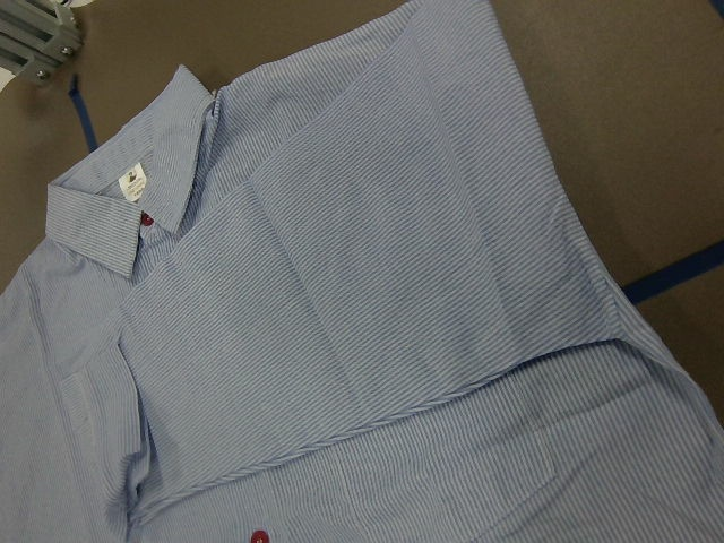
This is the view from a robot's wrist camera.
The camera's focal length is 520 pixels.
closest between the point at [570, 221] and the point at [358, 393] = the point at [570, 221]
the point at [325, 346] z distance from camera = 32 cm
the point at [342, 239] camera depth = 32 cm
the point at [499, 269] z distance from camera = 28 cm
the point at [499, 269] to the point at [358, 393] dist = 11 cm
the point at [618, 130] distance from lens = 27 cm
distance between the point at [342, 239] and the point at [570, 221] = 13 cm
